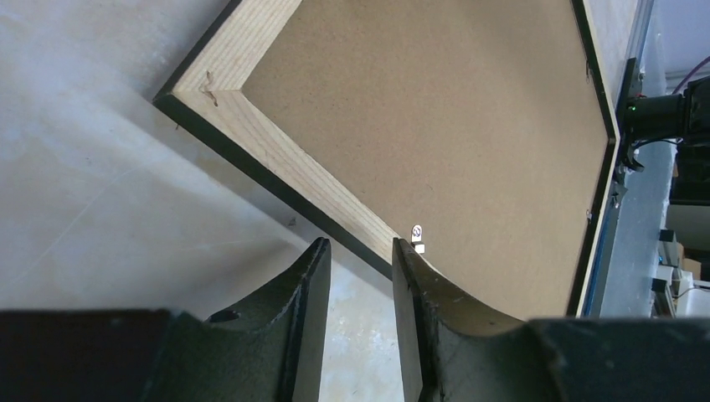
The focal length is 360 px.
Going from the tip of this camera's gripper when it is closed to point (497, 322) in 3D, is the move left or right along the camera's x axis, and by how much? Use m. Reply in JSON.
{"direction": "right", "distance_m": 0.025}

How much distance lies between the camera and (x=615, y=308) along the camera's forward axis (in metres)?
0.57

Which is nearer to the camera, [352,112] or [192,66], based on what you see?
[192,66]

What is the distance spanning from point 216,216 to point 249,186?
0.055 ft

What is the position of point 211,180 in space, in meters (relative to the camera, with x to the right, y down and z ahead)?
(-0.054, -0.007, 0.130)

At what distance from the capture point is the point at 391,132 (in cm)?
17.8

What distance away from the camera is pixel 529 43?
28.3cm

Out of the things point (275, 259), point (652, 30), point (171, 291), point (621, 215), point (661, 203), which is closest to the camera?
point (171, 291)

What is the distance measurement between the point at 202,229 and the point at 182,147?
1.14 inches

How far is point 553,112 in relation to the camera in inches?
12.96

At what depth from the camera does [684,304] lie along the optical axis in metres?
0.95

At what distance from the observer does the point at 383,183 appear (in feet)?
0.58

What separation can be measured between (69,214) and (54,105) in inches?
1.21

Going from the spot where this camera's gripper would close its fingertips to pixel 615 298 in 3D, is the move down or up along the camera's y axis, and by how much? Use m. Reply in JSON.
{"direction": "down", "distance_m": 0.136}

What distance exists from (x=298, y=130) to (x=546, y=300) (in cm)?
30.8

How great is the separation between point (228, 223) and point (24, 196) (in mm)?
57

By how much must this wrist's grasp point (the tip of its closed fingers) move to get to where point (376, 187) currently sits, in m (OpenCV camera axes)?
(0.007, -0.026, 0.024)

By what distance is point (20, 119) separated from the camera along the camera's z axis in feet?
0.31

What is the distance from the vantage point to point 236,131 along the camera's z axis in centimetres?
11.4

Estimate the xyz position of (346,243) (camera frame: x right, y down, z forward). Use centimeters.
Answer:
(-0.7, 1.9, 16.4)

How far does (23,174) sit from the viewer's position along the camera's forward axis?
95 millimetres

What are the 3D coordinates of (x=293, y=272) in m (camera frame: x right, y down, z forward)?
(-0.020, 0.021, 0.105)

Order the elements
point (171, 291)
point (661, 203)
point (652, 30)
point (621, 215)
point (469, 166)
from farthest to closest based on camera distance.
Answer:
point (661, 203) > point (652, 30) > point (621, 215) > point (469, 166) > point (171, 291)

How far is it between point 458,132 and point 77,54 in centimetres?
18.3

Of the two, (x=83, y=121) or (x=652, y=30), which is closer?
(x=83, y=121)

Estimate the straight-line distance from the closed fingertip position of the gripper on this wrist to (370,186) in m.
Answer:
0.03
